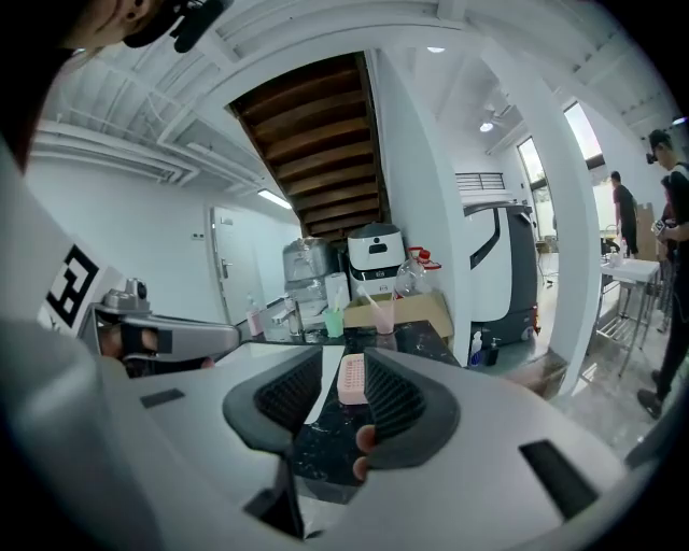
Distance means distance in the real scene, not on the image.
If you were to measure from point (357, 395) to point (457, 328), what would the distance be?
2.456ft

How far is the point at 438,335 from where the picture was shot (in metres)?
0.43

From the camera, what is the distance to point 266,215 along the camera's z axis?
3.56 meters

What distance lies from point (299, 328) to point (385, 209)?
2300 mm

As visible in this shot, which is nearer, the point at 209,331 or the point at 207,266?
the point at 209,331

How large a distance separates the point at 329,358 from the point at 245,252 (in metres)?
3.08

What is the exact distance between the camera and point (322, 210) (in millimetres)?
2445

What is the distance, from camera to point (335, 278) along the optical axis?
1.22m

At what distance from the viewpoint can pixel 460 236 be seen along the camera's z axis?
686 millimetres

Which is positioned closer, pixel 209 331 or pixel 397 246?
pixel 209 331

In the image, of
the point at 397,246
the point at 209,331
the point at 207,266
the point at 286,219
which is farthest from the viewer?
the point at 286,219

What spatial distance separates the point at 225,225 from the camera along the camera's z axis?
2.39 metres

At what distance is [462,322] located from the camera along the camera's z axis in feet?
2.37

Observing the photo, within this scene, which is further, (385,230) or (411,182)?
(385,230)

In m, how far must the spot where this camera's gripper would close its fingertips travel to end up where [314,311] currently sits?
1.20

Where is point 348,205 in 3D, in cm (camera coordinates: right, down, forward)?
(7.8, -98.2, 235.5)

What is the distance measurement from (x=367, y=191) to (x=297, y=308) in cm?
195.2

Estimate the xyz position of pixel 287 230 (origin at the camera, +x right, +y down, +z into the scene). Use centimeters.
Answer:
(-158.2, -112.0, 445.3)

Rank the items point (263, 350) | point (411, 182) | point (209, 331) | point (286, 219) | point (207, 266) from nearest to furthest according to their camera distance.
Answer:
point (209, 331), point (263, 350), point (411, 182), point (207, 266), point (286, 219)

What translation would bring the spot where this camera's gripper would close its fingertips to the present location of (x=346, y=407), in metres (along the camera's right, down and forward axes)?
(0.013, 0.210, 0.148)

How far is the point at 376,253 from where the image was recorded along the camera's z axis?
4.705 feet

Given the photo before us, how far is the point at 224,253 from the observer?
2352mm

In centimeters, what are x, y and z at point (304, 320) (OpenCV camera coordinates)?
(-30.6, 39.6, 122.1)

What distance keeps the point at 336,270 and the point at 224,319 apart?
201.2cm

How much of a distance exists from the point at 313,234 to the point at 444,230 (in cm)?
228.3

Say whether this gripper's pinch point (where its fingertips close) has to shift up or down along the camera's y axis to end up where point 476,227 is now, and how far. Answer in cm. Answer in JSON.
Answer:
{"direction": "up", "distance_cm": 33.6}

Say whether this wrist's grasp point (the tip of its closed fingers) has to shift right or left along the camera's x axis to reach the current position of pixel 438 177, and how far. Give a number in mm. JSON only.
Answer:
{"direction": "right", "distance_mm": 484}
